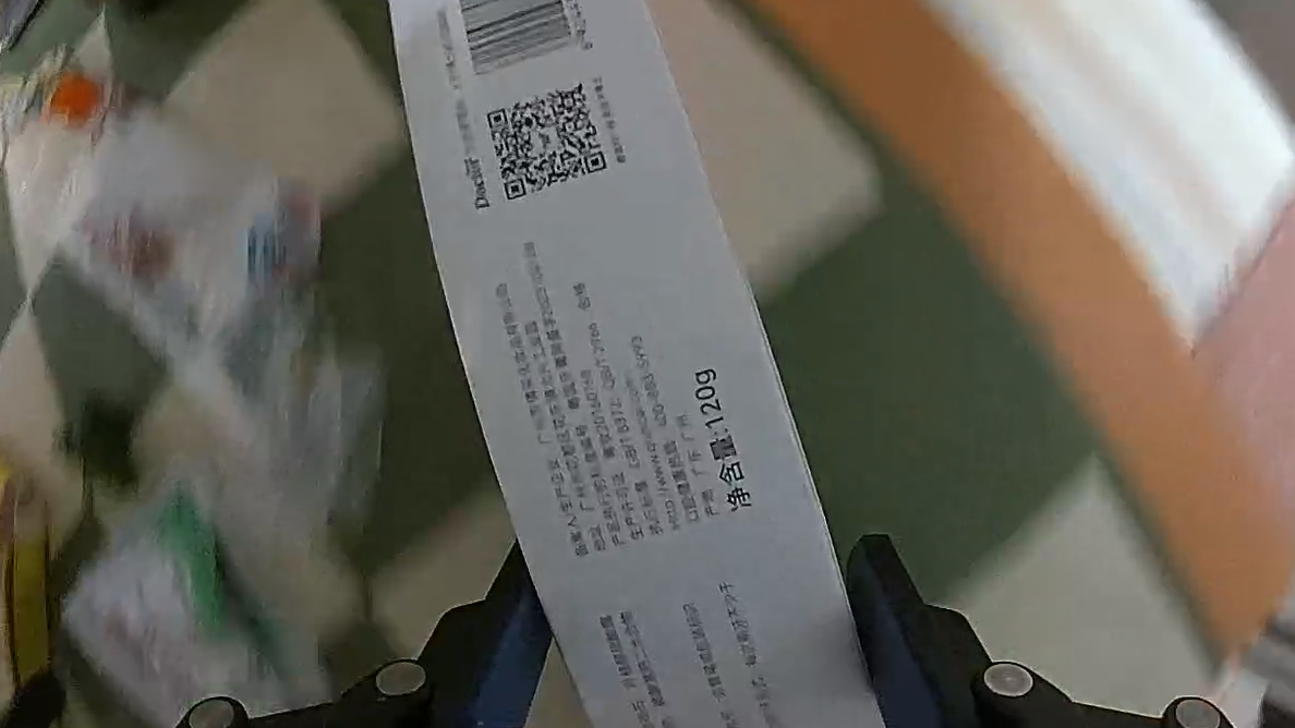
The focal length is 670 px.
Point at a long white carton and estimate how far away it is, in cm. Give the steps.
Pixel: (597, 313)
Edges: (497, 476), (781, 386)
Span in pixels = sqrt((781 - 497)^2 + (476 - 386)^2) = 298 px
Physical span: about 4.3 cm
Depth = focal length * physical span / span in pixels = 670 * 4.3 / 298 = 9.7 cm
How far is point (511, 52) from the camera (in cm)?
9.4
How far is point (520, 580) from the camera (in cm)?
9.4
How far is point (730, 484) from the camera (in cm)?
9.3
